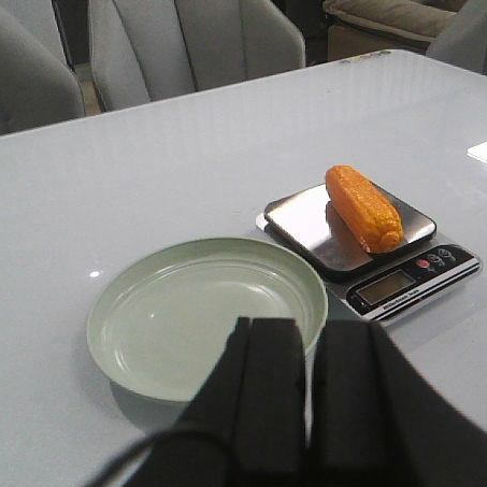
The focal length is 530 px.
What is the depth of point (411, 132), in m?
0.803
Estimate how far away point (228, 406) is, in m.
0.083
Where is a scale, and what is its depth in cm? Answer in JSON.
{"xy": [386, 285], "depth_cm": 47.4}
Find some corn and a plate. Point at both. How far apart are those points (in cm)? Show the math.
Corn: at (367, 212), depth ≈ 47.9 cm
Plate: at (163, 317), depth ≈ 46.4 cm
Gap across the image ≈ 20.3 cm
Depth gap = 47.9 - 46.4 = 1.5 cm
Total distance = √(gap across the image² + depth gap²) = √(20.3² + 1.5²) = 20.4 cm
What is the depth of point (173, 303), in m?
0.479
